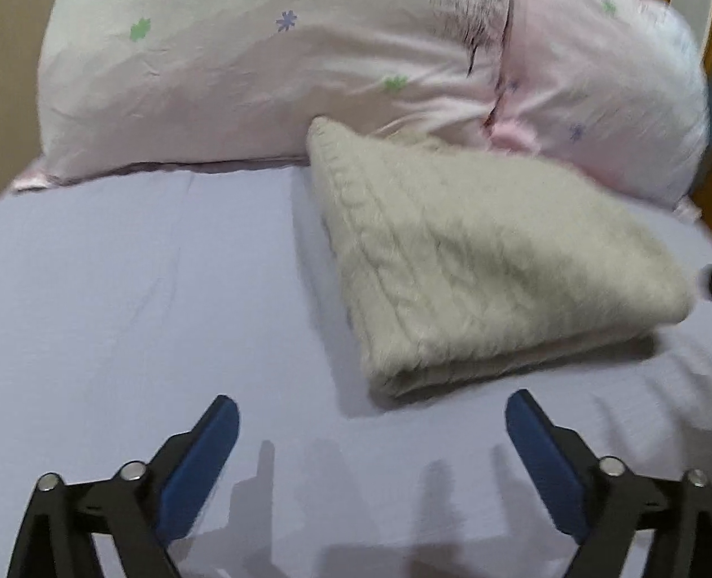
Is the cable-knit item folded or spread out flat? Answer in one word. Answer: Folded
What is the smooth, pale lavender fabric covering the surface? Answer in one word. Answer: Sheet
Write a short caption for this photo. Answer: A robot gripper reaches toward a cream knitted garment on a bed with pillows behind it.
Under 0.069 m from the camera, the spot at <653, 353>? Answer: no
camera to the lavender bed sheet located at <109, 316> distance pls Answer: 0.159 m
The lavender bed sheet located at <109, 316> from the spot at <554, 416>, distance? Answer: 0.239 m
